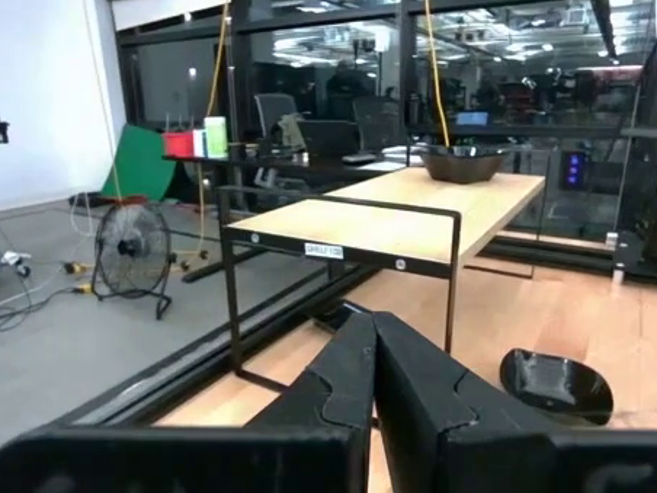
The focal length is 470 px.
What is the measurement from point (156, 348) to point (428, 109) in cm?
264.6

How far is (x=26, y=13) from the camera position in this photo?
3.987 metres

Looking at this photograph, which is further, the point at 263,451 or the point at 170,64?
the point at 170,64

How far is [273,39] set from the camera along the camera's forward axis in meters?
3.832

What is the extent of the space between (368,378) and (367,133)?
3.363 metres

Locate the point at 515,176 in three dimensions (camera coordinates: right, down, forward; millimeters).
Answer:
(250, -93, 631)

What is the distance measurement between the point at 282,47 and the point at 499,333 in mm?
3754

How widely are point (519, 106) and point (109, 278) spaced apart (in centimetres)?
312.5

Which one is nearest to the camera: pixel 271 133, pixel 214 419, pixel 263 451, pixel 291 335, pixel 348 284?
pixel 263 451

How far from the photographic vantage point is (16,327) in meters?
2.549

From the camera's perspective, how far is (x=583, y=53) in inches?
131.23

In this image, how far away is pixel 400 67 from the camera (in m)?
3.607

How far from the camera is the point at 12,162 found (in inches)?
163.38

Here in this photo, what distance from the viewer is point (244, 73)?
3.978 m

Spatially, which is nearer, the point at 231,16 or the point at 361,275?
the point at 361,275

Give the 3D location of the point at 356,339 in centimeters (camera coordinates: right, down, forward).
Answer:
(0.5, 1.7, 8.7)

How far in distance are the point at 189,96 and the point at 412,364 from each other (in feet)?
14.860

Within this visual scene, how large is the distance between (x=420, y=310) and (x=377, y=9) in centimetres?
351.7

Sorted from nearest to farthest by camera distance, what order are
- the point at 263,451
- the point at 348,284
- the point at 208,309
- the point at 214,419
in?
the point at 263,451, the point at 214,419, the point at 348,284, the point at 208,309

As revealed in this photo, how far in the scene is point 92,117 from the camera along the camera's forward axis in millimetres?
4515

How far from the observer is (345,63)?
3.709m

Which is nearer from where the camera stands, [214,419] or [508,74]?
[214,419]

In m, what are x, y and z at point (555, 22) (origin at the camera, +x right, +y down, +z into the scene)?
(1.615, -1.589, 3.340)
